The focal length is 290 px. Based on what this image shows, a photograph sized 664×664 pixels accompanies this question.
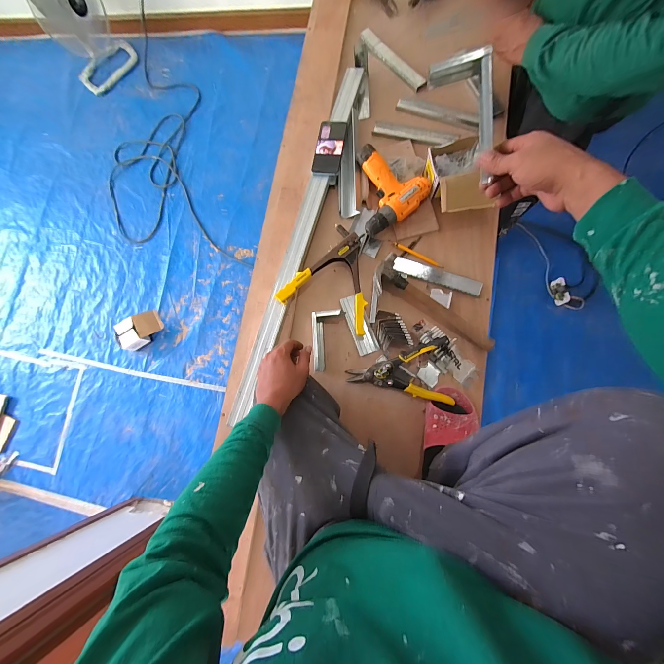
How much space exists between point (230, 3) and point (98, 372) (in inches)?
94.75

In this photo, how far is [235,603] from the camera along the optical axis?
0.625 meters

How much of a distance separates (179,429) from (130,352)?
1.610 feet

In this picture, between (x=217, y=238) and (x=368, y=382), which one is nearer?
(x=368, y=382)

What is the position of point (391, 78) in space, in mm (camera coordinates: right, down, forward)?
(171, -721, 837)

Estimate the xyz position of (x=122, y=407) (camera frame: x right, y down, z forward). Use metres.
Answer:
(-1.103, 0.396, 1.548)

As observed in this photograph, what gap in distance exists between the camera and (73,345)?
5.392 feet

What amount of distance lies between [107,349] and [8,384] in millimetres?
627

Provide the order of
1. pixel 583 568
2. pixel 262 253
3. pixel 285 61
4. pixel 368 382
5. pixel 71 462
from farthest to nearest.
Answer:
pixel 285 61, pixel 71 462, pixel 262 253, pixel 368 382, pixel 583 568

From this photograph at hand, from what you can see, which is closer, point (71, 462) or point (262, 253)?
point (262, 253)

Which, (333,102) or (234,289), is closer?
(333,102)

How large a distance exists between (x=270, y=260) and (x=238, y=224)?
100.1 centimetres

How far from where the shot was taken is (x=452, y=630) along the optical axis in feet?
0.727

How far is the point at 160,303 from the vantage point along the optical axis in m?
1.594

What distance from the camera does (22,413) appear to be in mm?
1572

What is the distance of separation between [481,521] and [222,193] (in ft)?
6.117

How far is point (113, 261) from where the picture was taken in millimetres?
1690

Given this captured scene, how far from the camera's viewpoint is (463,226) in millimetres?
742

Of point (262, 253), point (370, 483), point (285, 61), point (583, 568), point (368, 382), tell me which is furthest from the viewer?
point (285, 61)

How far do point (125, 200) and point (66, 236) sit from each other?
0.399m

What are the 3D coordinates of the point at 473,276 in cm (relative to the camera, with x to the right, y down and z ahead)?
(34.4, -13.5, 71.6)

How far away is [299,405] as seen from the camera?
53.1cm

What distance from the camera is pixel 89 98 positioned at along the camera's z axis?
74.03 inches
